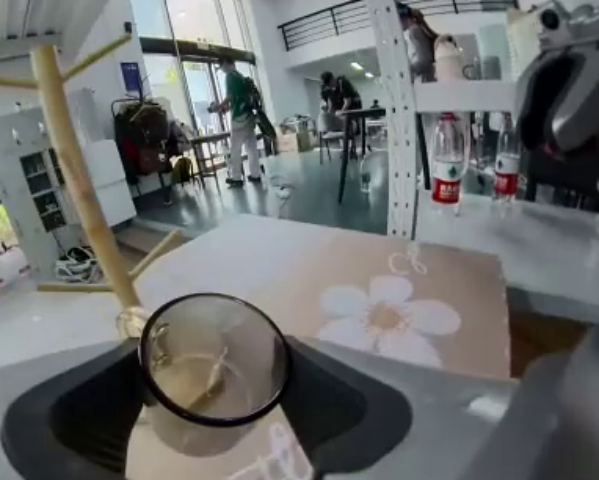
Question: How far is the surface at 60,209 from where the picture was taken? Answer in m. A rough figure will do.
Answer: 1.7 meters

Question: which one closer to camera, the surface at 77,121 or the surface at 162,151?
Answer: The surface at 77,121

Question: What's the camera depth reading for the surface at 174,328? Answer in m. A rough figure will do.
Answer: 0.1 meters

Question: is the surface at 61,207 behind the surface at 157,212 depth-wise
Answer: No

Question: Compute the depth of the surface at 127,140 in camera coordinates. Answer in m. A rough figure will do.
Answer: 2.3 meters

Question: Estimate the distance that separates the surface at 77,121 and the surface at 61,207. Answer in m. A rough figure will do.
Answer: 1.1 meters

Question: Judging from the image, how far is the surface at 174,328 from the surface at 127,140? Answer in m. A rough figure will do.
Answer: 3.3 meters

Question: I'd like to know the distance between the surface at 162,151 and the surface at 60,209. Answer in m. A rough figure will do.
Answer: 1.5 meters

